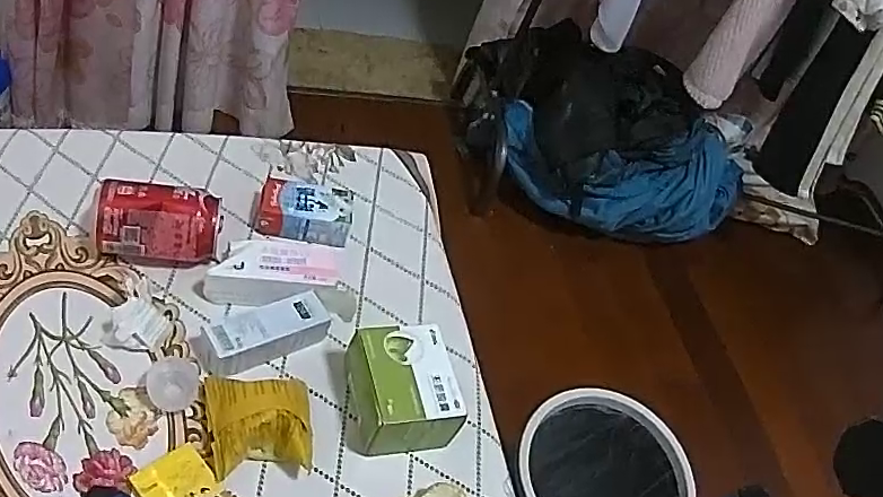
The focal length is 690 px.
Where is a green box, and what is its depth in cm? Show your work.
Position in the image: (404, 390)
Endpoints: (402, 326), (409, 451)
Span in the image = √((409 - 402)² + (451 - 326)²) = 125 px
Physical span ≈ 9.5 cm
Distance from the camera = focal length · physical span / span in the image = 690 · 9.5 / 125 = 52.4 cm
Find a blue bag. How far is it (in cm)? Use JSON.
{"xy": [645, 179], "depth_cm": 135.0}
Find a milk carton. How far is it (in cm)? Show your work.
Position in the image: (306, 212)
Endpoints: (258, 201), (351, 219)
Span in the image = √((351 - 258)² + (219 - 201)²) = 95 px
Physical span ≈ 8.7 cm
Distance from the camera = focal length · physical span / span in the image = 690 · 8.7 / 95 = 63.2 cm
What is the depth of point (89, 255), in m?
0.55
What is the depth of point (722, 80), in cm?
120.1
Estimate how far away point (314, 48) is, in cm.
162.8
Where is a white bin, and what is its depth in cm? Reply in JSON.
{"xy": [608, 484], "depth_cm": 90.5}
